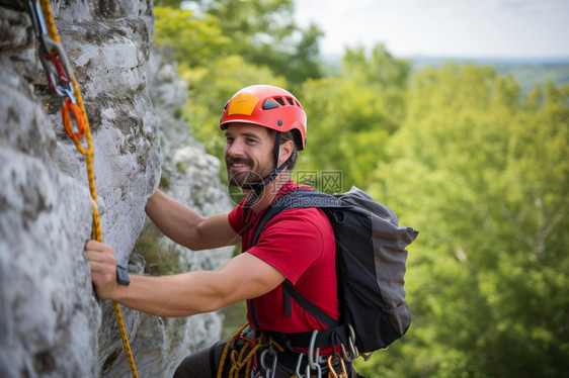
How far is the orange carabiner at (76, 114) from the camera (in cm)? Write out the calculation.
Edge pixels: (68, 97), (75, 141)
Real size: about 25.6 cm
Size in the image = sqrt((75 - 68)^2 + (141 - 97)^2) = 45 px
Focal length: about 410 px
Depth = focal length * real size / size in the image = 410 * 25.6 / 45 = 233.2 cm
